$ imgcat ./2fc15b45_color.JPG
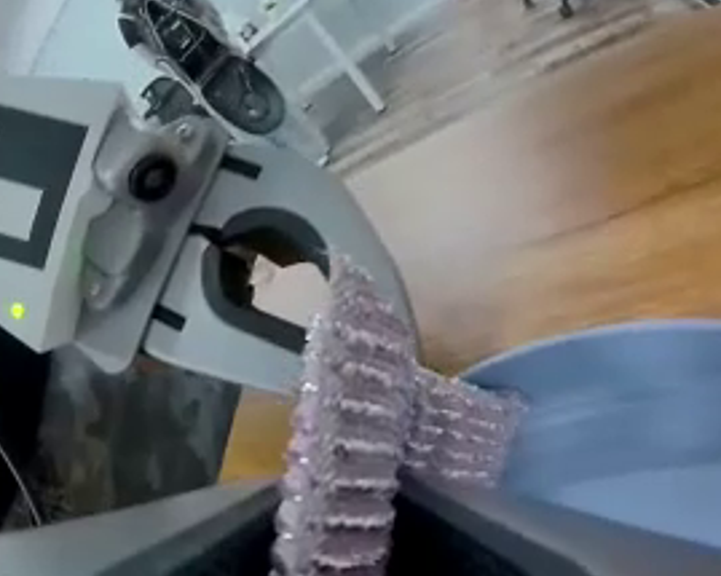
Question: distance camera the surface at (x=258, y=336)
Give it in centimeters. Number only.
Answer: 14.7

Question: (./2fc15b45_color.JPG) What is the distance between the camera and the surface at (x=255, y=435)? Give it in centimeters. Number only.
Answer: 24.6

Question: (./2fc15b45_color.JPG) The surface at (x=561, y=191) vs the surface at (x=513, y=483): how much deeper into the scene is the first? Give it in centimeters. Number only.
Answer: 6.6

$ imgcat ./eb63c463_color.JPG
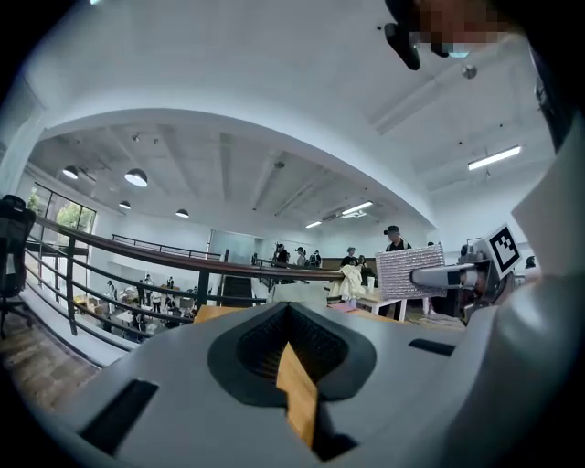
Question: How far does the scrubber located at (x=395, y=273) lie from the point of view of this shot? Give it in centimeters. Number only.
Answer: 18.6

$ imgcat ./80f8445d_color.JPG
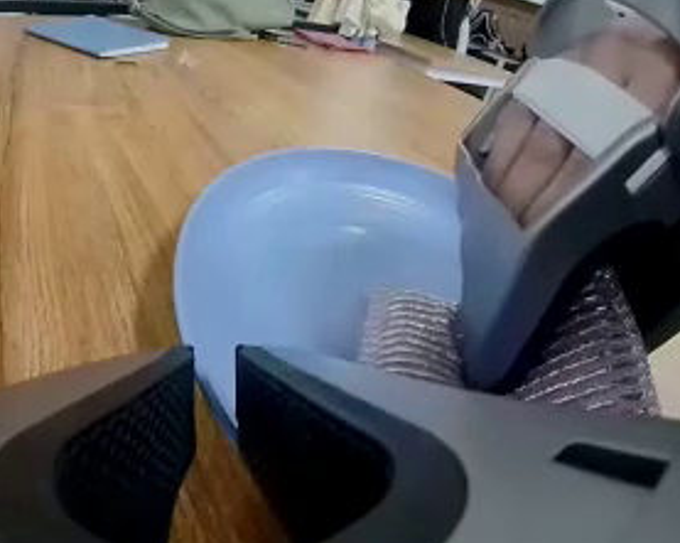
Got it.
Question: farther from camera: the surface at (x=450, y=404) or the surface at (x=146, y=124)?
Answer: surface at (x=146, y=124)

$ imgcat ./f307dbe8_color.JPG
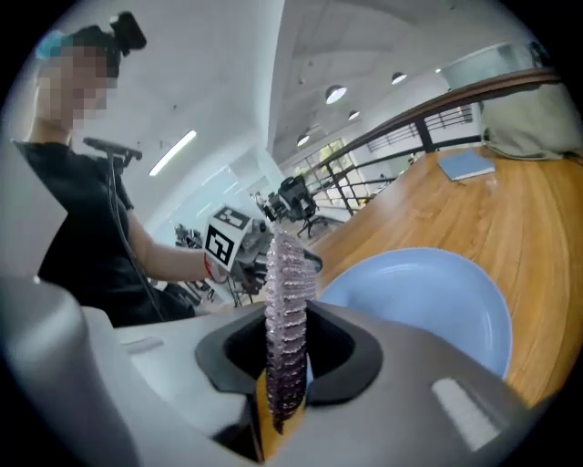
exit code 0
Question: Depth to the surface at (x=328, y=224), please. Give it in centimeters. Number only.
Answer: 238.8

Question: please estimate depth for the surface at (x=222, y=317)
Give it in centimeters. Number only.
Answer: 6.9

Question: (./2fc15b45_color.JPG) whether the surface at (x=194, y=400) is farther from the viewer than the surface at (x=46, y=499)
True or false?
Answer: true

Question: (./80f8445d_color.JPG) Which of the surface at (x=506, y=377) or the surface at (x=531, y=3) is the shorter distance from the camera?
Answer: surface at (x=506, y=377)

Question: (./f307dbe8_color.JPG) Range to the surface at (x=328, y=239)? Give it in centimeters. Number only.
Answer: 42.8

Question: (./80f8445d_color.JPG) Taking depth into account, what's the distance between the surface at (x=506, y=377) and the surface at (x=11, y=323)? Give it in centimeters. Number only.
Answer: 19.3

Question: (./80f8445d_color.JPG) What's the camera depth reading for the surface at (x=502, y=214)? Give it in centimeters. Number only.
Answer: 12.8

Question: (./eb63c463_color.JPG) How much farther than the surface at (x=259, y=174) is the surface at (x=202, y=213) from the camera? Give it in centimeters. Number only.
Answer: 111.0

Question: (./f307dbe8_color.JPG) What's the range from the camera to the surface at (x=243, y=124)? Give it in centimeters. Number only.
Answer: 271.0

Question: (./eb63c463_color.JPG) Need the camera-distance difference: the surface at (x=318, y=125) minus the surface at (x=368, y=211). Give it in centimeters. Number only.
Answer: -304.4

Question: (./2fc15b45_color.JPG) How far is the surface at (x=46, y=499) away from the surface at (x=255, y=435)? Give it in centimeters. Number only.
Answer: 16.3

